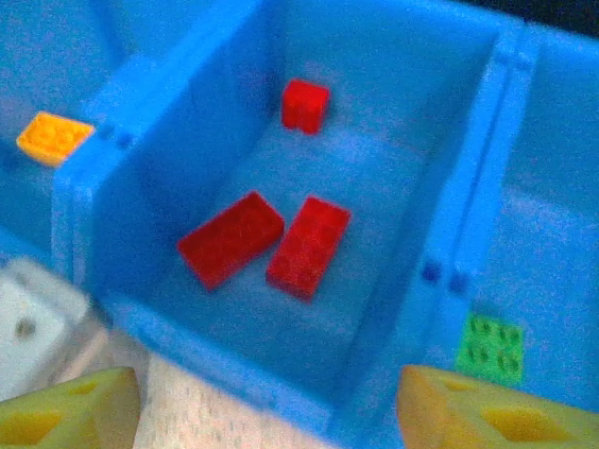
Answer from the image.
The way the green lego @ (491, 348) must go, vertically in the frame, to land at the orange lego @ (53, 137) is up.
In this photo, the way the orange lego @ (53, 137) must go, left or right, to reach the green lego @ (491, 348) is right.
